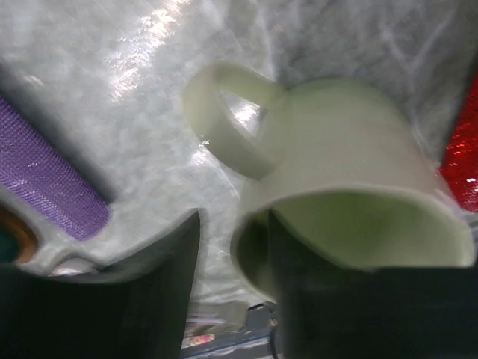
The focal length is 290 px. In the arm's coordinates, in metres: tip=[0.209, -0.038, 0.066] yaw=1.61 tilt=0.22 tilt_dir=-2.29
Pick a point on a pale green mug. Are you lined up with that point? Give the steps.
Pale green mug: at (334, 160)
Going straight down, the gripper lands at: (250, 149)
Gap right in the image ≈ 0.038 m
Gap up in the image ≈ 0.055 m, ignoring height (the point only appears below the landing spot because of the viewpoint)
Image right, in the arm's axes = (cos(yaw), sin(yaw)) = (cos(1.61), sin(1.61)) = (-0.039, 0.999)
Image up, in the arm's axes = (-sin(yaw), cos(yaw)) = (-0.999, -0.039)
Move = gap right × image right + gap up × image up = 0.038 × (-0.039, 0.999) + 0.055 × (-0.999, -0.039) = (-0.056, 0.036) m
Goal = tip + move = (0.209, -0.038) + (-0.056, 0.036) = (0.153, -0.002) m
Length of the move = √((-0.056)² + 0.036²) = 0.067 m
Lined up (within 0.02 m)? 0.067 ≥ 0.02, so no
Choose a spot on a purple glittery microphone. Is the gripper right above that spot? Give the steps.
Purple glittery microphone: at (35, 172)
Going straight down, the gripper lands at: (250, 149)
Gap right in the image ≈ -0.135 m
Gap up in the image ≈ -0.009 m
Image right, in the arm's axes = (cos(yaw), sin(yaw)) = (cos(1.61), sin(1.61)) = (-0.039, 0.999)
Image up, in the arm's axes = (-sin(yaw), cos(yaw)) = (-0.999, -0.039)
Move = gap right × image right + gap up × image up = -0.135 × (-0.039, 0.999) + (-0.009) × (-0.999, -0.039) = (0.014, -0.135) m
Goal = tip + move = (0.209, -0.038) + (0.014, -0.135) = (0.223, -0.173) m
Length of the move = √(0.014² + (-0.135)²) = 0.136 m
Lined up (within 0.02 m)? 0.136 ≥ 0.02, so no
